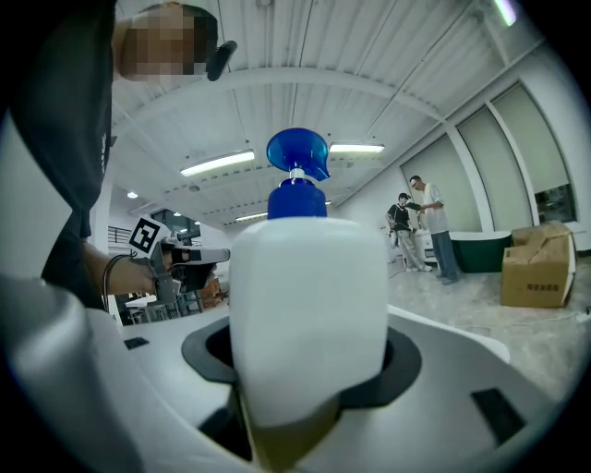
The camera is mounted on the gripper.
<question>closer one? the surface at (197, 190) / the surface at (391, 270)</question>
<answer>The surface at (197, 190)</answer>
<question>closer one? the surface at (406, 131) / the surface at (404, 183)</question>
<answer>The surface at (406, 131)</answer>
<question>closer one? the surface at (357, 144) / the surface at (420, 301)</question>
<answer>The surface at (420, 301)</answer>
<question>Has the surface at (387, 169) got more than 240 centimetres of space between it and the camera? (yes/no)</question>
<answer>Yes</answer>
<question>If you stretched a string from the surface at (420, 301) straight to the surface at (406, 131), how long would it be?</question>
<answer>Roughly 316 centimetres</answer>
